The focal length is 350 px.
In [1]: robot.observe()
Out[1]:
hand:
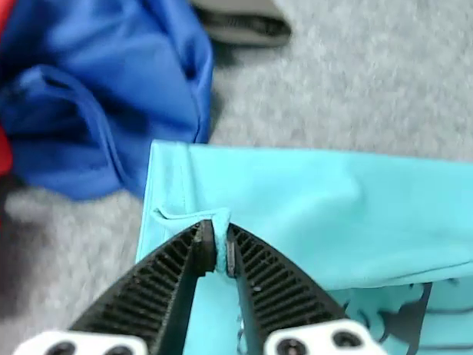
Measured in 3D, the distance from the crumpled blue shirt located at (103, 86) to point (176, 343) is 6 inches.
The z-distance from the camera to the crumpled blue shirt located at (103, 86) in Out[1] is 8 inches.
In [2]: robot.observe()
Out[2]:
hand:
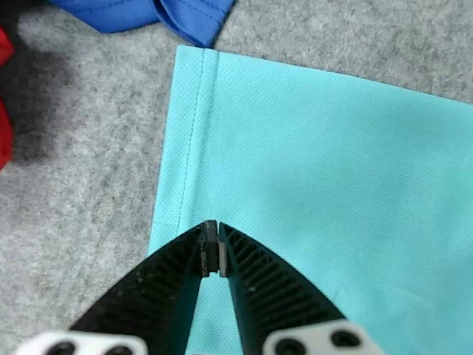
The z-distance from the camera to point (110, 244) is 7 inches.
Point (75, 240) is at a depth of 7 inches.
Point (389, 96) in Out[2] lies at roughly 7 inches from the camera.
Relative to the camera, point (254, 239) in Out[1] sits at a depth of 5 inches.
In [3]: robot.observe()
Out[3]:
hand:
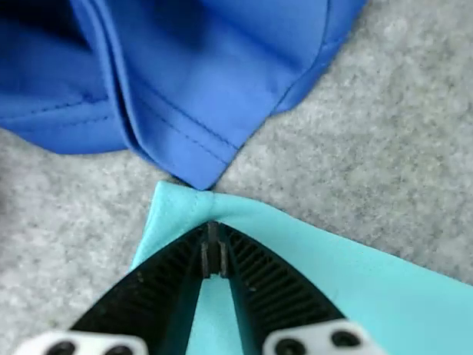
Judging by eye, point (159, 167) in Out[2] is 7 inches from the camera.
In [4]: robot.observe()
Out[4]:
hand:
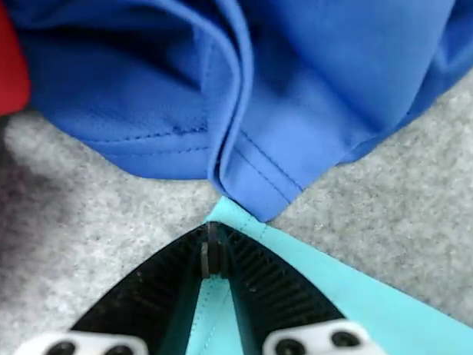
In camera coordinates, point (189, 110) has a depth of 4 inches.
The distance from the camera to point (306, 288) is 4 inches.
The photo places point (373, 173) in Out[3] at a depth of 5 inches.
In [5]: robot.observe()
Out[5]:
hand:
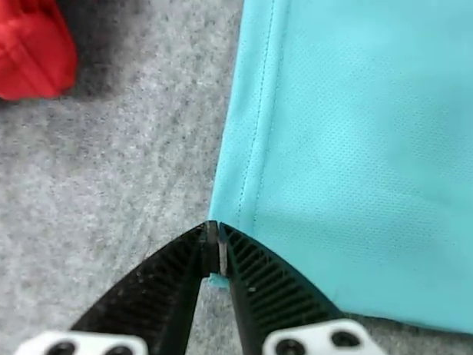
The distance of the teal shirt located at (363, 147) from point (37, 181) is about 5 inches.
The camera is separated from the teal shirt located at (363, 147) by 5 inches.
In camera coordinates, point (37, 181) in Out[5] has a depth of 6 inches.
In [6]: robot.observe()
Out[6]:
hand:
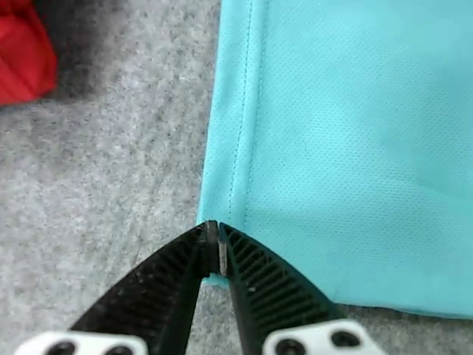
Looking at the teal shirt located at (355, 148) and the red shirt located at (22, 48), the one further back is the teal shirt.
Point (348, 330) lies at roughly 3 inches from the camera.
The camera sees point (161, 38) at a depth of 6 inches.
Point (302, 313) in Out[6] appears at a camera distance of 3 inches.
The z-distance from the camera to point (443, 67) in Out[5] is 6 inches.
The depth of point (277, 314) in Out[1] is 3 inches.
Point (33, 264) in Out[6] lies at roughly 6 inches from the camera.
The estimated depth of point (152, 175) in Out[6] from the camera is 6 inches.
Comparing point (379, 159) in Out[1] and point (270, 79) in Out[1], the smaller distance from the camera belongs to point (379, 159) in Out[1].
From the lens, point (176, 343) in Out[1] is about 3 inches away.
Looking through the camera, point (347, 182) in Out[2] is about 7 inches away.
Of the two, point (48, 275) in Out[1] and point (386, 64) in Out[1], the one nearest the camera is point (48, 275) in Out[1].
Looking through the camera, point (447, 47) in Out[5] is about 6 inches away.
